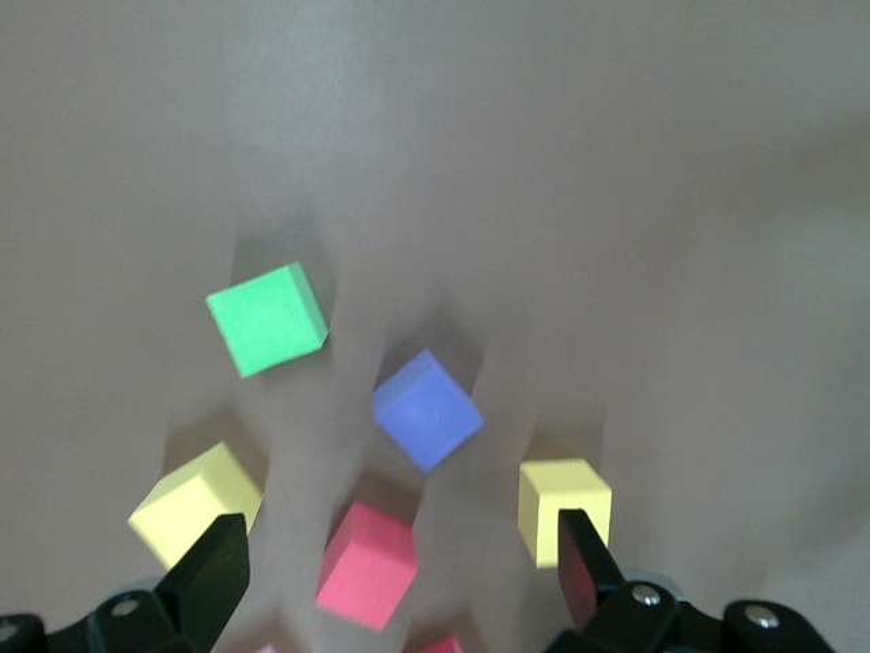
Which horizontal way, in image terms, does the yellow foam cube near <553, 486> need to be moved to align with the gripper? left
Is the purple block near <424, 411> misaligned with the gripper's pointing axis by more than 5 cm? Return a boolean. False
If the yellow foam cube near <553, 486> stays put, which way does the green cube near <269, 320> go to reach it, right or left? right
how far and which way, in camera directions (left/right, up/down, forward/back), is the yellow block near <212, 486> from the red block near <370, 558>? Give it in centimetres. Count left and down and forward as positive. [11.4, -6.1, -1.9]
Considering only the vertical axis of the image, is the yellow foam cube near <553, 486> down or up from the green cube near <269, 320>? down
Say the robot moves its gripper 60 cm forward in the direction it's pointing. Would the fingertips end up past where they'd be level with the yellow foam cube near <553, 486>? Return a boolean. True
